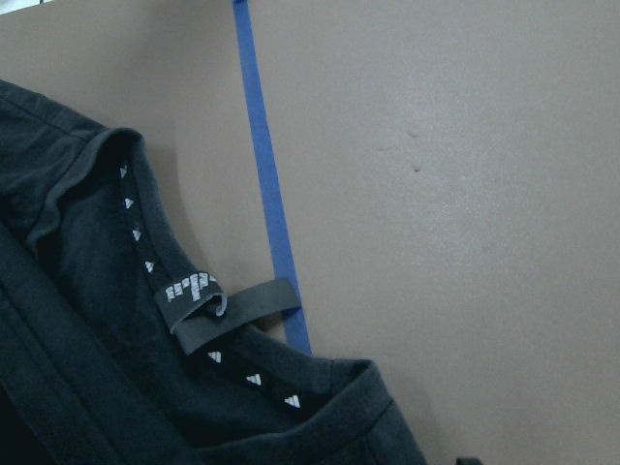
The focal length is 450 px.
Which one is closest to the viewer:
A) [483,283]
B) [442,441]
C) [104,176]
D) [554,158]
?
[442,441]

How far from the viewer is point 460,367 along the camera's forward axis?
0.181 metres

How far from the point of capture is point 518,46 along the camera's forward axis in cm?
24.7

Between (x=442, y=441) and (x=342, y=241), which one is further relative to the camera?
(x=342, y=241)

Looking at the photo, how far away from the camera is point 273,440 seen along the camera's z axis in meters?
0.169

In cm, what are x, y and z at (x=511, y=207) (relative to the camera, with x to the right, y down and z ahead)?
(9.3, -1.1, 20.7)

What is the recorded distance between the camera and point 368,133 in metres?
0.237

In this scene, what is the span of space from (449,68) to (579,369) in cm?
16.4

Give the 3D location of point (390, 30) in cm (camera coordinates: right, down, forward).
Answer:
(4.7, -11.9, 26.6)

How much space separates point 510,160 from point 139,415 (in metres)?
0.202

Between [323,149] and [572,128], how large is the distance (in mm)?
124

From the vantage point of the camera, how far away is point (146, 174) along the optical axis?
9.49 inches

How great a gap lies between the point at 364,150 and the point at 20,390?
0.191m

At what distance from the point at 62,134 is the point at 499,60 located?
0.252m

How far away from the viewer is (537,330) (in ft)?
0.599

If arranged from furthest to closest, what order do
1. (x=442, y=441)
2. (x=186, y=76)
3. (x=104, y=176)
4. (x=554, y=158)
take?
(x=186, y=76), (x=104, y=176), (x=554, y=158), (x=442, y=441)

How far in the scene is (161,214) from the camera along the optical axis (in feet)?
0.749

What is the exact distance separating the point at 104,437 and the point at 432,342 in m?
0.137

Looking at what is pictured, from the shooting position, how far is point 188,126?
0.843 feet

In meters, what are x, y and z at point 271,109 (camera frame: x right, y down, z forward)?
(-0.022, -0.068, 0.253)

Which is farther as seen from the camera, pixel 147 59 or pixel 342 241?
pixel 147 59

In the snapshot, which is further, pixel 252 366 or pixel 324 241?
pixel 324 241

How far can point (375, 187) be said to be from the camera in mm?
222
